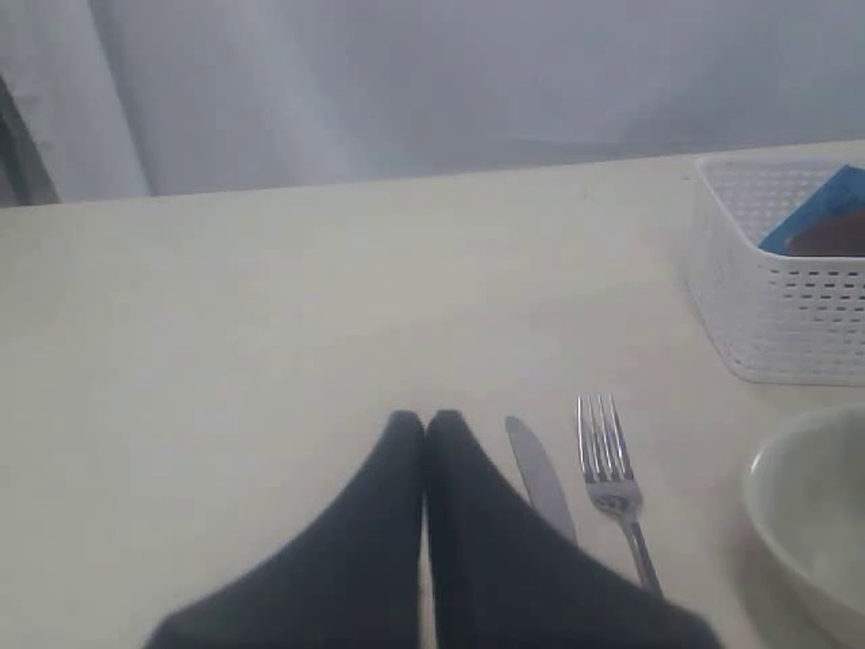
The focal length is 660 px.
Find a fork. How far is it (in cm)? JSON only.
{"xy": [611, 483], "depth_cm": 34.3}
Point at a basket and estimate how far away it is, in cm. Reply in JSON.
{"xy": [781, 317], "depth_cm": 37.0}
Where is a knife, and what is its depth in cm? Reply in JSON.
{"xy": [538, 473], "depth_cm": 34.9}
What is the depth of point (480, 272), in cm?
52.5
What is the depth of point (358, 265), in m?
0.54
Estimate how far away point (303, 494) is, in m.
0.34
